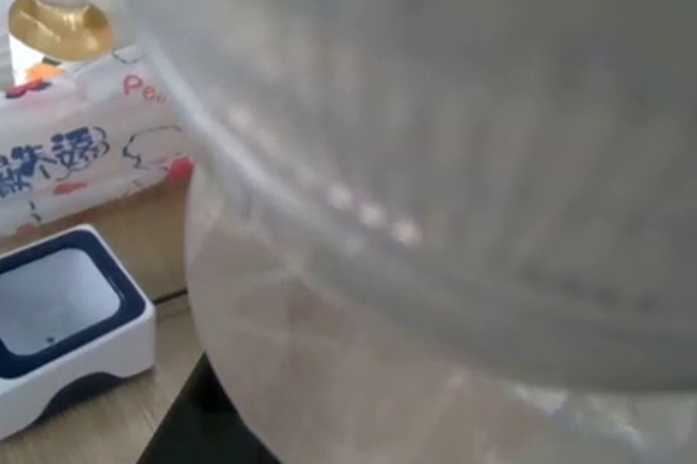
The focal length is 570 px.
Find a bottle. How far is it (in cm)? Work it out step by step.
Location: (59, 28)
Endpoints: (9, 23), (104, 15)
Span in pixels = √((104 − 9)² + (23 − 15)²) = 95 px
Real span ≈ 6.6 cm
Distance = focal length × real span / span in pixels = 570 × 6.6 / 95 = 39.6 cm
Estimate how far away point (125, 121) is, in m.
0.443
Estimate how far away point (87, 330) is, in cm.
33.8
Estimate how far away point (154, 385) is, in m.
0.399
